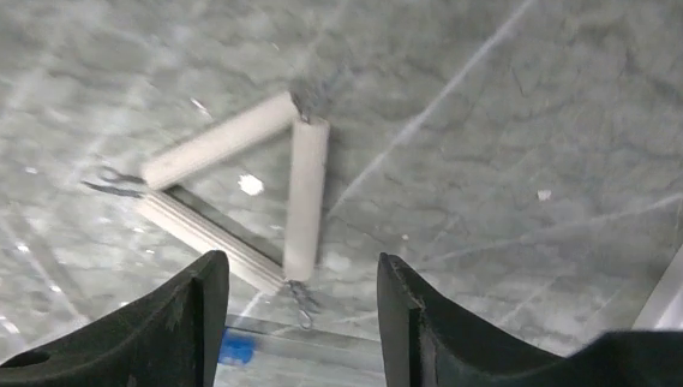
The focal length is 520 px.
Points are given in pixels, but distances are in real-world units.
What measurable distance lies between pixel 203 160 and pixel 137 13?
49 mm

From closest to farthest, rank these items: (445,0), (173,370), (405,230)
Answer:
(173,370) → (445,0) → (405,230)

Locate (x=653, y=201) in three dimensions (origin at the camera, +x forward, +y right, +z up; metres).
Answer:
(0.176, 0.104, -0.003)

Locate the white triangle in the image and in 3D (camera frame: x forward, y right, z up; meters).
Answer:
[306, 192], at (0.174, -0.012, 0.000)

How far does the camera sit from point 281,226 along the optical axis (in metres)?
0.179

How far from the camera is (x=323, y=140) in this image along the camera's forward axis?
0.170 metres

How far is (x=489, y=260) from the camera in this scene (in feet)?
0.600

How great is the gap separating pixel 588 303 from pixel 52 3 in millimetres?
205

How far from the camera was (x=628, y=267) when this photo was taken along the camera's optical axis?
7.23 inches

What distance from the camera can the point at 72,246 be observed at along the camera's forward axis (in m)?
0.181

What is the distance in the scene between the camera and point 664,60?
162 millimetres

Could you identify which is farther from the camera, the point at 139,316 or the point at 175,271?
the point at 175,271

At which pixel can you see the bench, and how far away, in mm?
[525,60], 162 mm

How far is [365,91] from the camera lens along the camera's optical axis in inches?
6.51

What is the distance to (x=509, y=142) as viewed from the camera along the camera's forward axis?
0.170 metres

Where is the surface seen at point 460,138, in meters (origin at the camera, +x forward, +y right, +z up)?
(0.170, 0.038, 0.018)

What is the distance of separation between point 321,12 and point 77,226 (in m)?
0.111

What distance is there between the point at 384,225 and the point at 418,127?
0.114 ft

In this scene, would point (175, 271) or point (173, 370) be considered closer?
point (173, 370)
